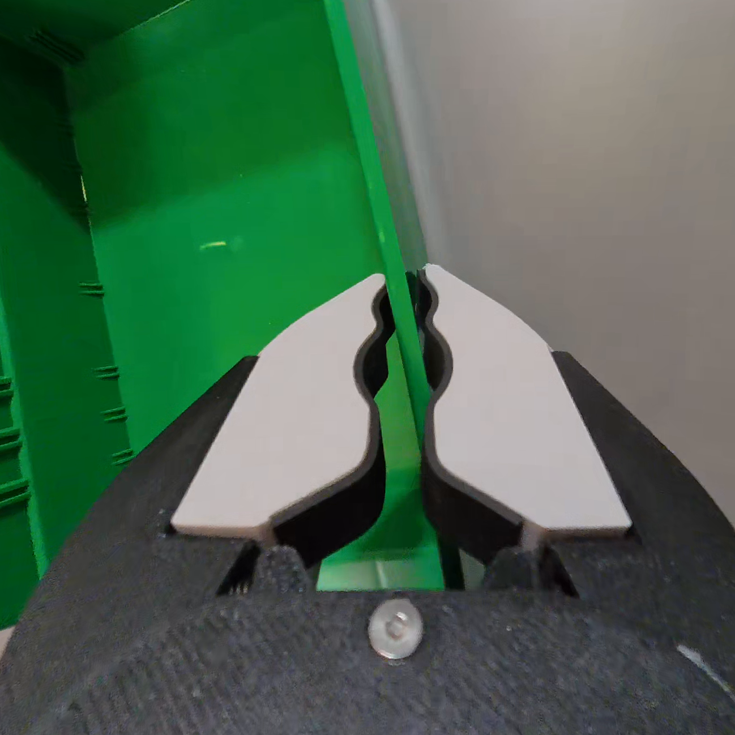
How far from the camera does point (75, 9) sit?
0.220 metres

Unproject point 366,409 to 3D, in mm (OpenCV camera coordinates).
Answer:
(0, 7, 84)

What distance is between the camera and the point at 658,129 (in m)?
0.157

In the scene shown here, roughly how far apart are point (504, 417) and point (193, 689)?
0.185ft

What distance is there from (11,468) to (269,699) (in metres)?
0.222

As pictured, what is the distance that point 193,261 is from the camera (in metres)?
0.240

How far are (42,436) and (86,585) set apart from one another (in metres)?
0.200

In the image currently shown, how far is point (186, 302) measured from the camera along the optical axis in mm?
245

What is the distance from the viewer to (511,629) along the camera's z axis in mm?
52

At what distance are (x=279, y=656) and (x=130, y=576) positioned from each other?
0.080 feet

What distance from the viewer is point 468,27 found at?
17.7 centimetres

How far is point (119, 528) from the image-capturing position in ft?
0.229

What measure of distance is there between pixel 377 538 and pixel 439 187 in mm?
154

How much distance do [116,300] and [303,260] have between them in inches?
4.52

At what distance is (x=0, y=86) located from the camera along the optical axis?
229 millimetres

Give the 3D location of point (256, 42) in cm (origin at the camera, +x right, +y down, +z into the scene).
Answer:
(-5.4, -16.0, 21.1)

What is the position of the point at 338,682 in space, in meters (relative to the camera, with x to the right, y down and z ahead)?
(-0.002, 0.031, 0.050)

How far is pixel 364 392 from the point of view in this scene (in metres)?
0.095
